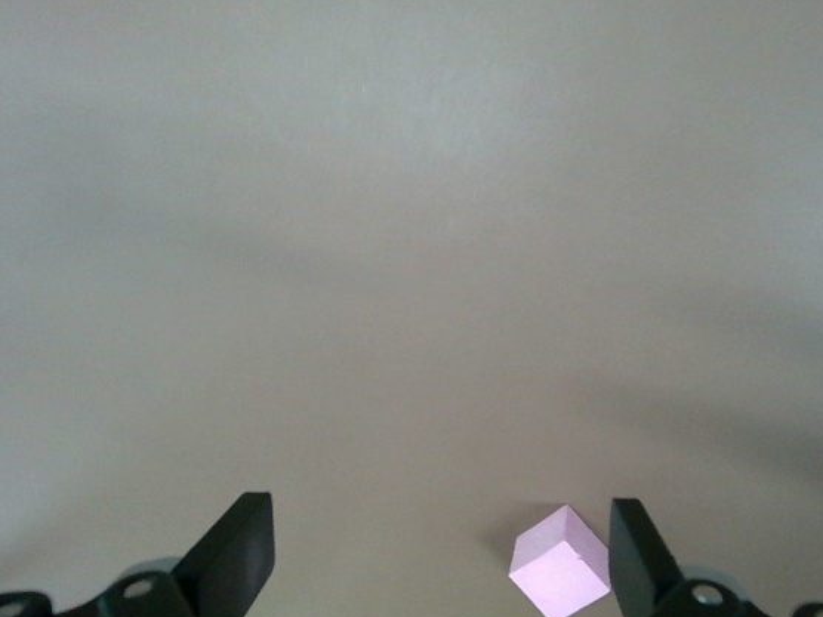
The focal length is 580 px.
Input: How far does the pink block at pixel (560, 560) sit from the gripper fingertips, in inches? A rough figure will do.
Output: approx. 14in
